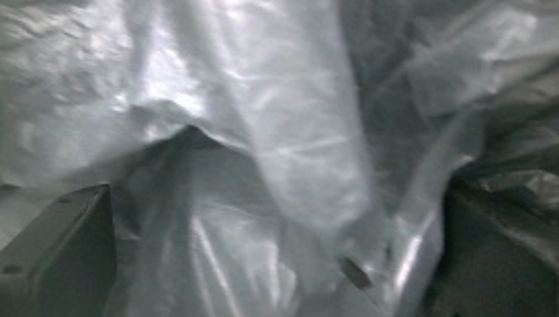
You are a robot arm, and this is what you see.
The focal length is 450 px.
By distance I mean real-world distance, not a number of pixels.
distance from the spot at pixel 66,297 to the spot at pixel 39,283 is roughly 0.4 inches
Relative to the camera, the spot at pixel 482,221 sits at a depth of 3.3 inches.
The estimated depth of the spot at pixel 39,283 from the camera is 2.4 inches.
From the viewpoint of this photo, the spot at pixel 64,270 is 2.7 inches away.
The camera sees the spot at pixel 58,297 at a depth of 2.6 inches.
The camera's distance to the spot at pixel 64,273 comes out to 2.7 inches.
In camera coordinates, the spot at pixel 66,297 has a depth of 2.7 inches.
